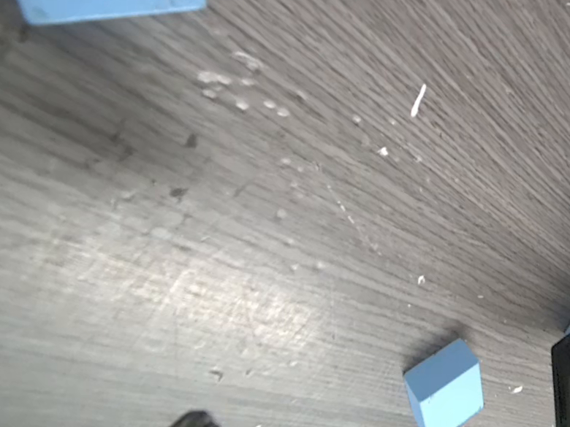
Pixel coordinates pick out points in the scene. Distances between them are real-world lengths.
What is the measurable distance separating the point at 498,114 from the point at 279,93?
76 millimetres

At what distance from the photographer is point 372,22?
0.127m

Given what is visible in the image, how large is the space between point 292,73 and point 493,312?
13.8 cm

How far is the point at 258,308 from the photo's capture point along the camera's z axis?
6.37 inches

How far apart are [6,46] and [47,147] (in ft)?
0.066

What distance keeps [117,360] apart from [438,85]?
114mm

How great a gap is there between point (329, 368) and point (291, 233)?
5.9cm

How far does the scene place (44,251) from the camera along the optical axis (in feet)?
0.440

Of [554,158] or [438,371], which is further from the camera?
[438,371]

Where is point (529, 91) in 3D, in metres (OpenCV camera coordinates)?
(0.084, -0.040, 0.153)

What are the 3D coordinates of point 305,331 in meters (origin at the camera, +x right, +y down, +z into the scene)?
(0.008, 0.036, 0.172)

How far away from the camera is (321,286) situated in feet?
0.544

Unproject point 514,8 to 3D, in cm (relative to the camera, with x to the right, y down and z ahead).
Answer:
(7.0, -6.0, 13.6)

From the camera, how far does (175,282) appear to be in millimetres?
148

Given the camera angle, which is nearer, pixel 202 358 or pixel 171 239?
pixel 171 239

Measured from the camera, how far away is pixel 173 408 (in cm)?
17.0

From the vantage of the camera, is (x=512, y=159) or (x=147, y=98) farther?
(x=512, y=159)

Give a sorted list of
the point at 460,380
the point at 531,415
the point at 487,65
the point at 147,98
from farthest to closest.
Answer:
the point at 531,415
the point at 460,380
the point at 487,65
the point at 147,98

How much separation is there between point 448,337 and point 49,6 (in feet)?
0.559

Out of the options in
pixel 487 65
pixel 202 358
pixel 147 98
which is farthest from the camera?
pixel 202 358

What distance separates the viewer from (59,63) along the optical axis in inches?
4.55

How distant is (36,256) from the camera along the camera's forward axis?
134 mm

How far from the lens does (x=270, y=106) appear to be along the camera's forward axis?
0.131 m
